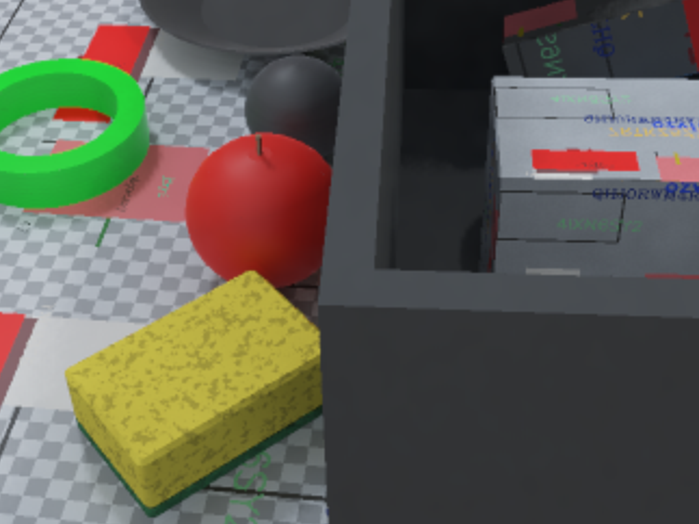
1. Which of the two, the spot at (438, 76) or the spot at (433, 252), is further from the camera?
spot at (438, 76)
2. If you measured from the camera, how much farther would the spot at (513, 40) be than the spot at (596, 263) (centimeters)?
17.8
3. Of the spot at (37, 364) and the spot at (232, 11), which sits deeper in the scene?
spot at (232, 11)
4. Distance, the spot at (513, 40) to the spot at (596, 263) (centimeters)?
20.6
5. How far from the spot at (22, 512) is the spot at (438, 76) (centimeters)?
33.7
